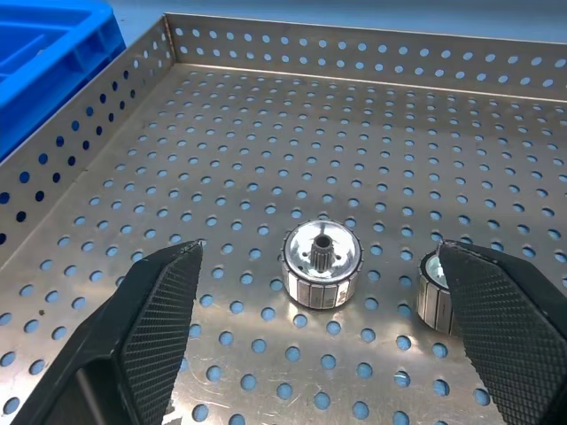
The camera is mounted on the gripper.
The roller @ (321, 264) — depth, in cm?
17.4
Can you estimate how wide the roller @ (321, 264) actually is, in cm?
4.0
